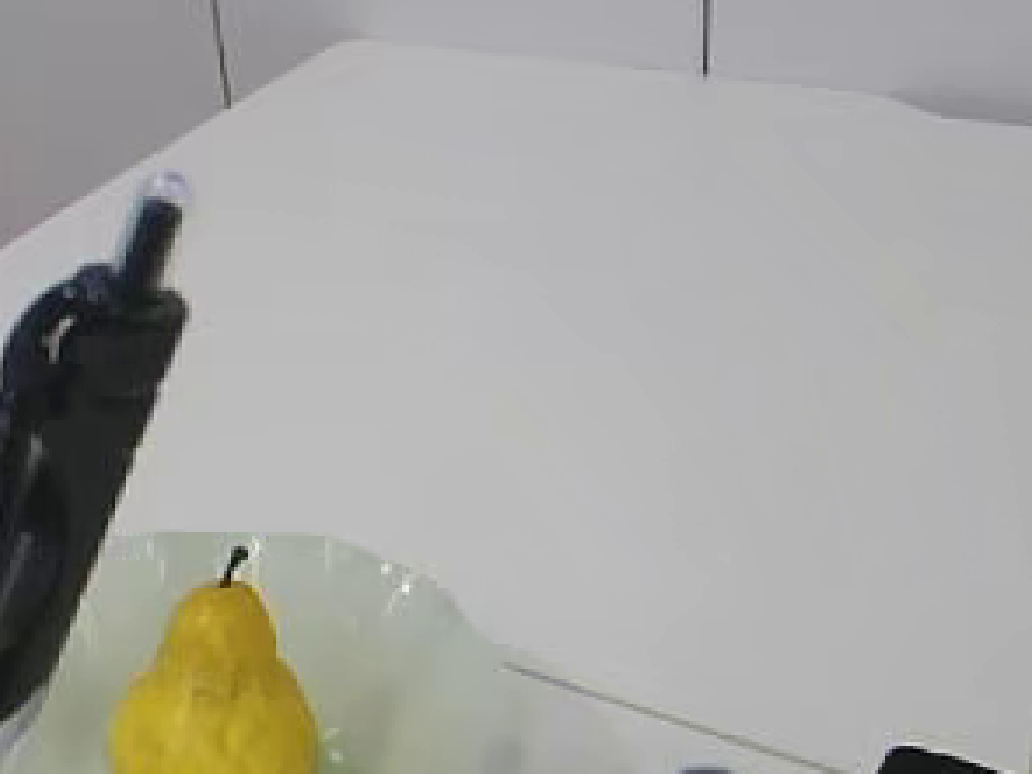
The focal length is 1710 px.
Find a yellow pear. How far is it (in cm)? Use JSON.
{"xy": [211, 740], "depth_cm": 56.6}
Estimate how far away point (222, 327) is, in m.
0.951
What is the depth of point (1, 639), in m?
0.173
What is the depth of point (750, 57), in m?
1.168
